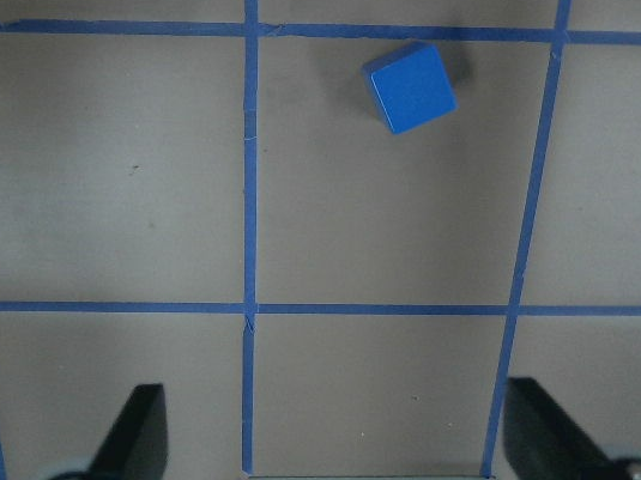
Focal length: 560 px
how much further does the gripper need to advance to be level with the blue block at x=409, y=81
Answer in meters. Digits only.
0.239
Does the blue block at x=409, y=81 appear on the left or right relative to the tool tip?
right
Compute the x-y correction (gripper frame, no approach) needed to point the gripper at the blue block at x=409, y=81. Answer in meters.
0.070 right, 0.109 up
